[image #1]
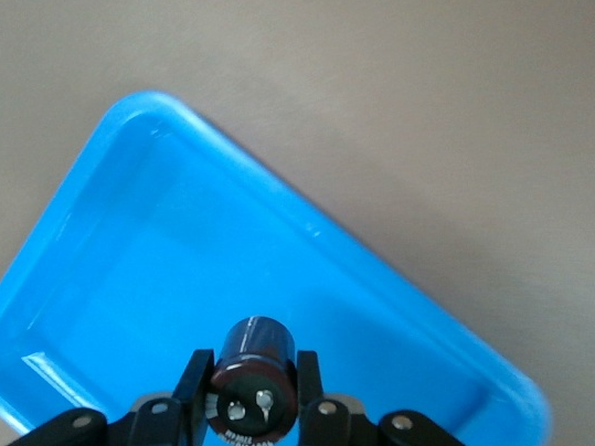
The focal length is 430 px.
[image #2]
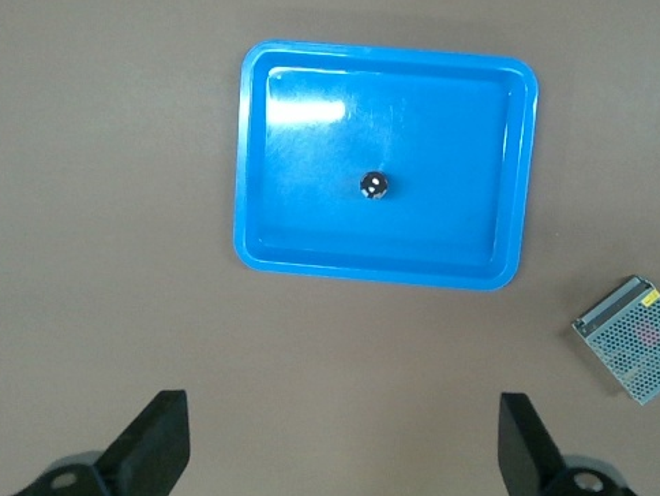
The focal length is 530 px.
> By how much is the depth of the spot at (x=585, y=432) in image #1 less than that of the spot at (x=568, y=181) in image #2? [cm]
32.0
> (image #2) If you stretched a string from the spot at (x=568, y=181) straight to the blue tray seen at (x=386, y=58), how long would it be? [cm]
25.8
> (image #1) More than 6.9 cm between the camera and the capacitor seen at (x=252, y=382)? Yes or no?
Yes.
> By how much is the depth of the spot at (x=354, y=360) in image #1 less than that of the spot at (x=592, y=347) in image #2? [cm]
30.4
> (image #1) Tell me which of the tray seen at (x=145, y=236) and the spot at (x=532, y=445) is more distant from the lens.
tray seen at (x=145, y=236)
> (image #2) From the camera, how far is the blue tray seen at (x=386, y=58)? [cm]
57.4
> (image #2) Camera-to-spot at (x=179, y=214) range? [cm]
66.4
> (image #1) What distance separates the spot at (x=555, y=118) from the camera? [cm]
26.3
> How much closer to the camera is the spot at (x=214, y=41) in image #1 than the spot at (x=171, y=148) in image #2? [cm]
36.9
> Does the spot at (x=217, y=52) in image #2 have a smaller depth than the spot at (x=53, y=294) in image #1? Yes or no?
No.
